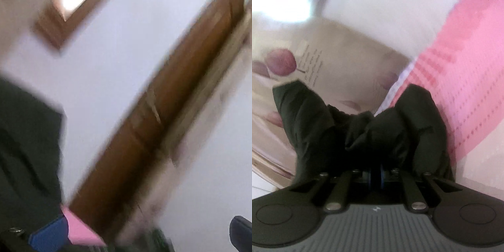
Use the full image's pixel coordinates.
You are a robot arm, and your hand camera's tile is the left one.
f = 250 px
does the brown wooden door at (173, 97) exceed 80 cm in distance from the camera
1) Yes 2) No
1
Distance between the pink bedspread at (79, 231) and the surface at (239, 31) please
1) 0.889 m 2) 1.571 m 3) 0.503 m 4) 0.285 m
2
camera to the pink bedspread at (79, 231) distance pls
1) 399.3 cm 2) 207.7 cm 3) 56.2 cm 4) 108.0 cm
3
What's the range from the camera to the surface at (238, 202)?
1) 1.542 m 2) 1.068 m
1
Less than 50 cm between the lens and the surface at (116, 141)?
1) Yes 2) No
2
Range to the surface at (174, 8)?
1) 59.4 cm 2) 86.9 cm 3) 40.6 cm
2
